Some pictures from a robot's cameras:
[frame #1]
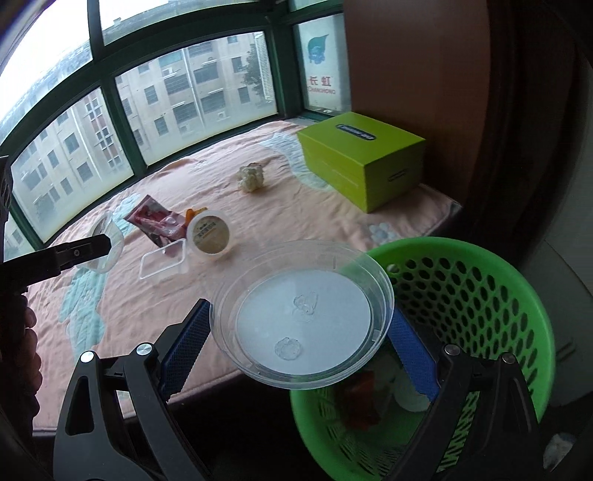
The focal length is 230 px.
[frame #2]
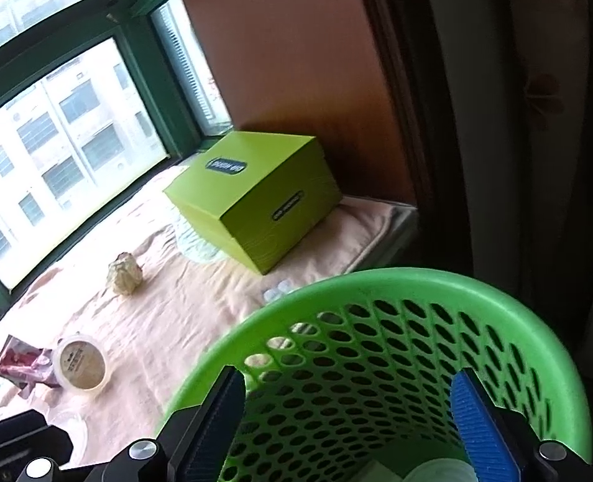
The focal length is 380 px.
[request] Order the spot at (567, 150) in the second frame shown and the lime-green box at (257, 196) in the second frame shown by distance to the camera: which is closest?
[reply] The lime-green box at (257, 196) in the second frame shown.
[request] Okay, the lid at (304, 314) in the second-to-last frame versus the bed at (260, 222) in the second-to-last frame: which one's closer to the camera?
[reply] The lid.
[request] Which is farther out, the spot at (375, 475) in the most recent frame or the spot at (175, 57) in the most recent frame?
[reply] The spot at (175, 57) in the most recent frame.
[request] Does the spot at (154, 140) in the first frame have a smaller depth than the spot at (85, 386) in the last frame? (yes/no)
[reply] No.
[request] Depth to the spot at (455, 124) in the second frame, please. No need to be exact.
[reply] Roughly 16 in.
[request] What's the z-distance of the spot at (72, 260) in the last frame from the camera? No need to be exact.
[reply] Roughly 29 in.
